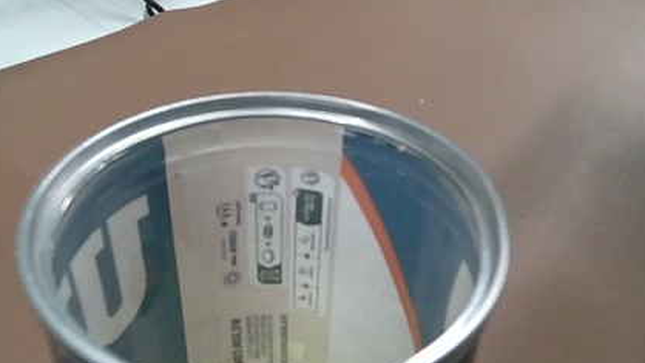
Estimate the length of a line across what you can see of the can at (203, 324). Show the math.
Real size ≈ 7.2 cm
Opposite edges: (43, 324), (483, 324)
Size in the image = 483 - 43 = 440 px
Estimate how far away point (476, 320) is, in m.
0.102
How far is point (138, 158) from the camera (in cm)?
14.0
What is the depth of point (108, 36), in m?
0.570
